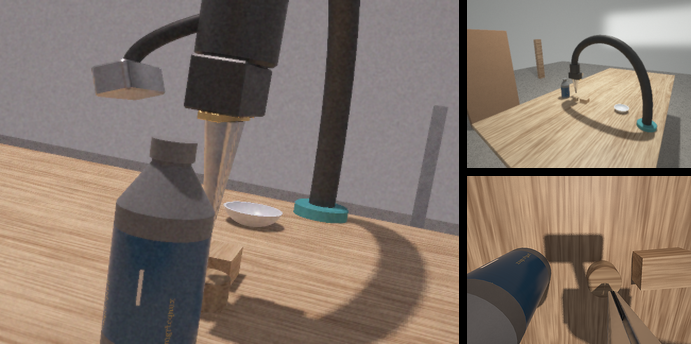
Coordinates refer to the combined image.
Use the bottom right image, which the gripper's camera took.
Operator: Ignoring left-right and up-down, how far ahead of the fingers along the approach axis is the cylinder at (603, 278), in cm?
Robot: Something like 3.0 cm.
